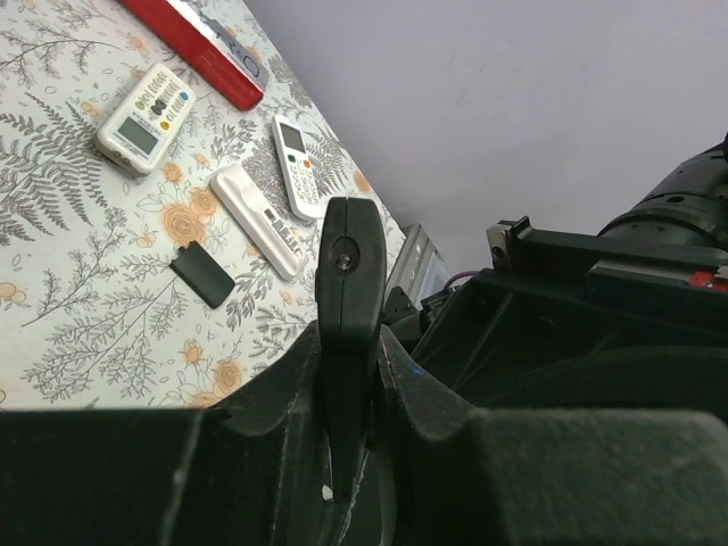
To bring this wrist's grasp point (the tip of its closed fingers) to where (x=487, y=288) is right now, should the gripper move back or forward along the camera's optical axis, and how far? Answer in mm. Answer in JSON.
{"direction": "forward", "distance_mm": 33}

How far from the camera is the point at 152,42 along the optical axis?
46.1 centimetres

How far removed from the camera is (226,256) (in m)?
0.43

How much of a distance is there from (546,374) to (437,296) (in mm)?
429

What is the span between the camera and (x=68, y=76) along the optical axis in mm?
368

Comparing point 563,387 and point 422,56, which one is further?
point 422,56

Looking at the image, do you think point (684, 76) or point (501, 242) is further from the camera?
point (684, 76)

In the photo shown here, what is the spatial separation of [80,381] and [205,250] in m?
0.16

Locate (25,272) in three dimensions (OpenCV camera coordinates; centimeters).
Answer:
(-21.6, -0.3, 28.9)

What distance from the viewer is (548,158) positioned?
684 mm

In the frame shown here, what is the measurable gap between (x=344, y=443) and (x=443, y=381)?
67mm

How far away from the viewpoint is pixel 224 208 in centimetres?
45.4

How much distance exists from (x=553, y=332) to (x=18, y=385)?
29.6 cm

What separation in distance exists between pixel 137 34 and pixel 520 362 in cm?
48.9

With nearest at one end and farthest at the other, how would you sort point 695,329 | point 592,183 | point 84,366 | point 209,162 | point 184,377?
point 695,329
point 84,366
point 184,377
point 209,162
point 592,183

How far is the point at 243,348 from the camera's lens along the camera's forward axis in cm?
40.7

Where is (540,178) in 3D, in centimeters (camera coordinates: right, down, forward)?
(29.5, -15.7, 70.4)

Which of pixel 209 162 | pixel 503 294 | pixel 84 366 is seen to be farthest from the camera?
pixel 209 162

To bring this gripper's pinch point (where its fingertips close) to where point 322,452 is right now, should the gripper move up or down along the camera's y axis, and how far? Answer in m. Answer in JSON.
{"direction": "down", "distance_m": 0.022}

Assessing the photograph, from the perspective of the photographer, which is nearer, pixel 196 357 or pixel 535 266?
pixel 535 266

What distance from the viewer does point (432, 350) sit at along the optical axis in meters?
0.18

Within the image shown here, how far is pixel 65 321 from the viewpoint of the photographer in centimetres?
29.7

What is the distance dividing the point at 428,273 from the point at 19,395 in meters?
0.63

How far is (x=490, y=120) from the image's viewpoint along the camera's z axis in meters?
0.68

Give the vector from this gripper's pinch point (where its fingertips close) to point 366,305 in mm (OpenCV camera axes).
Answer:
(3, -13, -69)

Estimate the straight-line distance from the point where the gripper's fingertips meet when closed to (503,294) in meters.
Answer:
0.07

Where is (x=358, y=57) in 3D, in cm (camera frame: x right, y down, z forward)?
(0.6, -33.7, 68.1)
